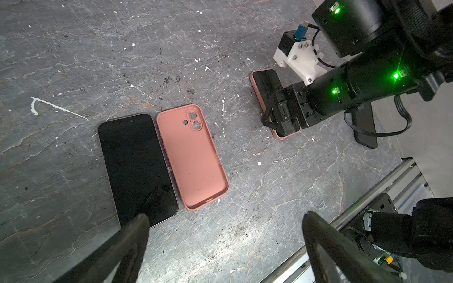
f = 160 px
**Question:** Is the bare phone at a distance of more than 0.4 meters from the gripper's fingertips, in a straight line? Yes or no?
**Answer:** No.

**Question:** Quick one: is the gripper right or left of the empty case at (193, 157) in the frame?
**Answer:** Right.

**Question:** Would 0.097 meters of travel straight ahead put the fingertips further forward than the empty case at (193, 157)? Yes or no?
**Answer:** No.

